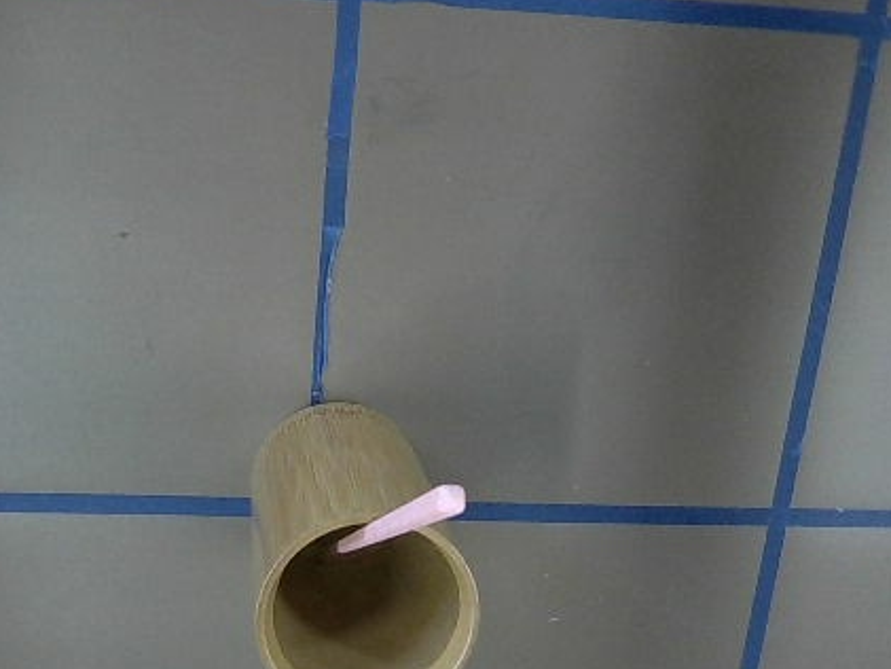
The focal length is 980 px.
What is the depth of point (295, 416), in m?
0.459
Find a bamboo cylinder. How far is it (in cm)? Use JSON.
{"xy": [367, 629], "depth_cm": 41.2}
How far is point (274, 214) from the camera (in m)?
0.437
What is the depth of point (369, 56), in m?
0.422
